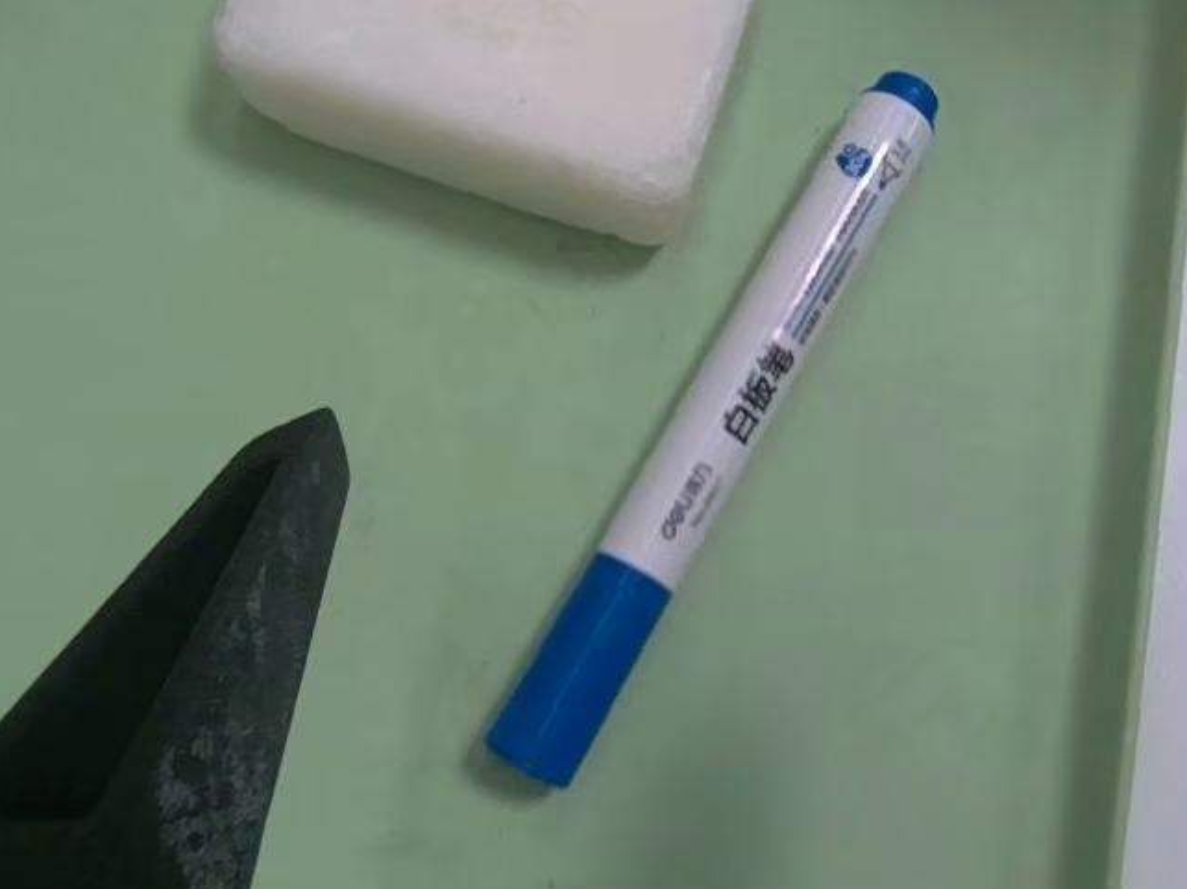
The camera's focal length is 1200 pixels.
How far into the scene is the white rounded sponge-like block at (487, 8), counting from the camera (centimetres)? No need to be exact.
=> 20
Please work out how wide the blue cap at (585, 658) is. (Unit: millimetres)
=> 15
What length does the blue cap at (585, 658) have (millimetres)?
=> 38
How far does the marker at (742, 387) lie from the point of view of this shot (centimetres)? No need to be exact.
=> 21
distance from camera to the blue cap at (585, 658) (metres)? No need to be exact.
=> 0.20
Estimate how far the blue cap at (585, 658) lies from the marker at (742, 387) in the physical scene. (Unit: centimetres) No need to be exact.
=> 5
